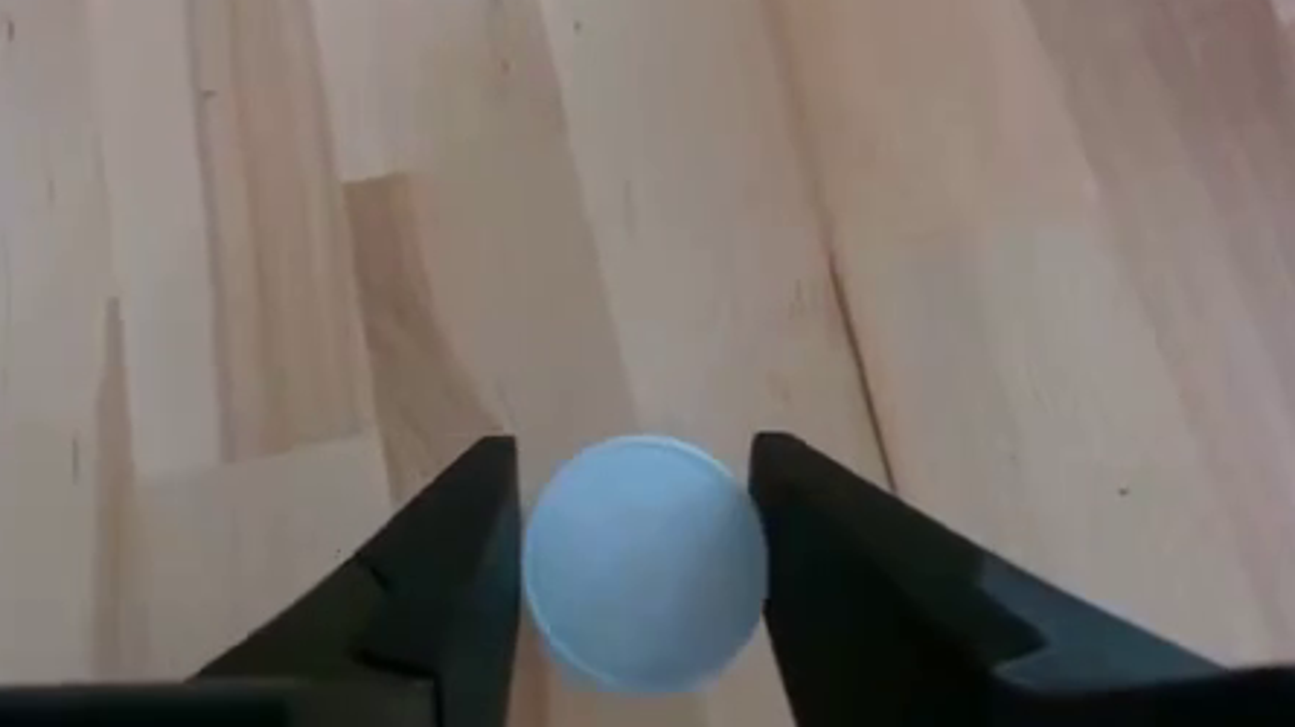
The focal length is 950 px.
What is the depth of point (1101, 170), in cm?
17.0
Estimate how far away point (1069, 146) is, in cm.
17.2
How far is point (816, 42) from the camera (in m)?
0.18
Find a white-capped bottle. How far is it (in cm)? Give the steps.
Location: (641, 562)
Opposite edges: (644, 437), (644, 693)
Span in pixels = 693 − 437 = 256 px
Actual span ≈ 2.7 cm
Distance from the camera = focal length × actual span / span in pixels = 950 × 2.7 / 256 = 10.0 cm
